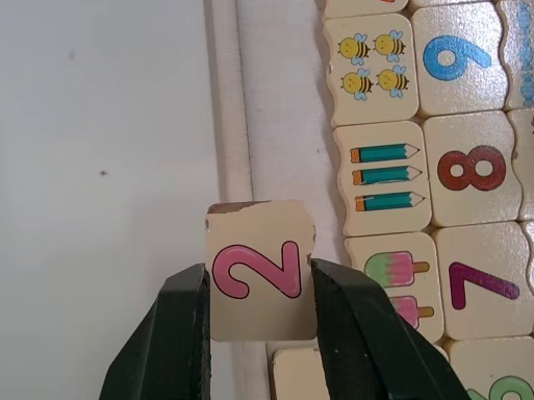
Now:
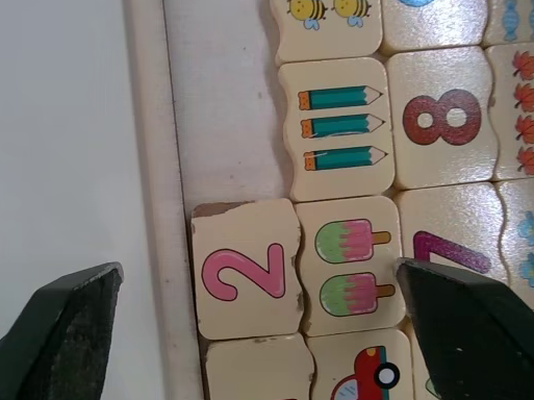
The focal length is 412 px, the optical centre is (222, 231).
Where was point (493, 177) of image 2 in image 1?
[519, 217]
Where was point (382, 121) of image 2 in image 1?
[420, 171]
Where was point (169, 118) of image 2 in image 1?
[246, 169]
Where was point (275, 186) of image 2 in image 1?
[330, 224]
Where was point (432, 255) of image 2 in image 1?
[466, 283]
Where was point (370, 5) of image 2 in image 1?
[408, 80]
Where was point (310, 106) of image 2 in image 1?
[360, 160]
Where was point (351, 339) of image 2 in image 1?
hidden
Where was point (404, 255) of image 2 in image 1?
[441, 282]
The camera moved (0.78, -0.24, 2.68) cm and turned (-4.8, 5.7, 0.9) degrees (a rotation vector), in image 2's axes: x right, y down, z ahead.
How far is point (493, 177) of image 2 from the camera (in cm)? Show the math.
Same point in image 1: (519, 217)
Lens distortion: small
With the camera's turn undone = (519, 217) rotated by (4.8, -5.7, -0.9) degrees = (462, 180)
Shift in x = 462 - 493 = -31 px
Pixels from centre = 462 - 222 = 240 px
Depth = (focal length * move right - pixels from centre * move ahead) / shift = (412 * 0.78 - 240 * 2.68) / (-31) = (321.36 - 643.2) / (-31) = -321.84 / (-31) = 10.4 cm
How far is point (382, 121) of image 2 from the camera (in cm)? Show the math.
Same point in image 1: (420, 171)
Lens distortion: small
With the camera's turn undone = (420, 171) rotated by (4.8, -5.7, -0.9) degrees = (373, 136)
Shift in y = 136 - 121 = 15 px
Pixels from centre = 136 - 231 = -95 px
Depth = (focal length * move down - pixels from centre * move ahead) / shift = (412 * (-0.24) - (-95) * 2.68) / 15 = (-98.88 - (-254.6)) / 15 = 155.72 / 15 = 10.4 cm
